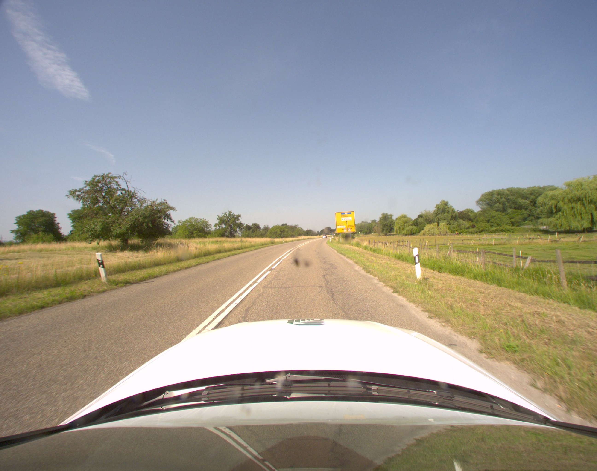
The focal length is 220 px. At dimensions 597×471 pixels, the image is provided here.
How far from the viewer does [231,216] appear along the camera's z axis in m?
71.0

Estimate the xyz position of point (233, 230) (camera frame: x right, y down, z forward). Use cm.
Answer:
(-2168, -128, 6964)

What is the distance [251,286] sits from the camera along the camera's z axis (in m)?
6.75

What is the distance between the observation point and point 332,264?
11.3m

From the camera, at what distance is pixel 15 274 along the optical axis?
6452 mm

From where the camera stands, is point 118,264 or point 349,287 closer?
point 349,287

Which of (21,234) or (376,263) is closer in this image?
(376,263)

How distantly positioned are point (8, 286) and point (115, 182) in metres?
19.0

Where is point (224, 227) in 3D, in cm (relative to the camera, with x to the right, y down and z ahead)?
(-2498, -207, 7141)

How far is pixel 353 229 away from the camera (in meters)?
36.3

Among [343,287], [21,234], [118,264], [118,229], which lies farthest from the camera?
[21,234]

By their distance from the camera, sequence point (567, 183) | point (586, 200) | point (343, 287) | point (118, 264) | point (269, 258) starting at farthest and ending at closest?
point (567, 183) > point (586, 200) > point (269, 258) > point (118, 264) > point (343, 287)

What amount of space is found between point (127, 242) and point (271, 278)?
67.2 feet

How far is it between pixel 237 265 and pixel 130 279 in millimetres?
4614

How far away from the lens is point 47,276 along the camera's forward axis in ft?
22.3

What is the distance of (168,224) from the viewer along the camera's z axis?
24.2m

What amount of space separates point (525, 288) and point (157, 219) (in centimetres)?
2386

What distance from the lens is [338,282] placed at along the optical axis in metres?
7.04

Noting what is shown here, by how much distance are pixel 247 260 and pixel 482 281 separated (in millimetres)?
11614

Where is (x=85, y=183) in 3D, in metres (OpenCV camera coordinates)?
(-19.37, -4.50, 19.91)

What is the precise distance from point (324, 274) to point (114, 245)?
21117mm

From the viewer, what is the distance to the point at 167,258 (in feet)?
42.1

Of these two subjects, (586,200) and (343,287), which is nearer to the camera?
(343,287)
